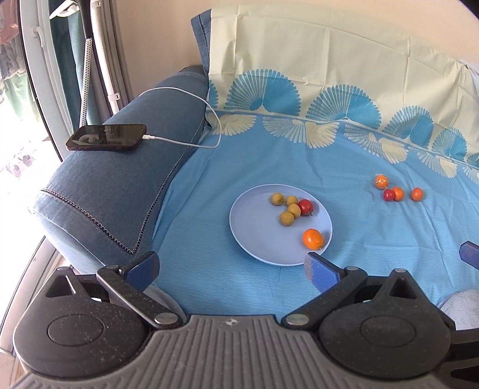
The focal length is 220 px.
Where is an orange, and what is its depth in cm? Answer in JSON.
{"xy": [313, 238], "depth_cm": 36.5}
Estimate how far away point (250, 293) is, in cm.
32.7
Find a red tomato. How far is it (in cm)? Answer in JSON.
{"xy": [305, 206], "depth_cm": 42.5}
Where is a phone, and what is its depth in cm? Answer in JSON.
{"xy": [106, 138], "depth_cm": 34.7}
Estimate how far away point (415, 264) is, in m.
0.330
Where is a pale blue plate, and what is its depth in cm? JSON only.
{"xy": [254, 230], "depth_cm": 40.7}
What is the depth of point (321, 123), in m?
0.675
